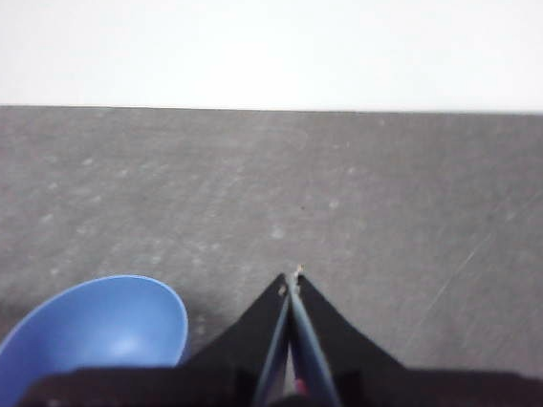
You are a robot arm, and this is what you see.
(1) For this photo, is point (326,238) or point (202,130) closer to the camera?
Solution: point (326,238)
(2) Compute the depth of point (390,291) in camera coordinates. [millimetres] A rough figure will do. Number only.
Solution: 441
(3) Order point (444,299) and point (229,40) by distance to the camera: which is closest?
Solution: point (444,299)
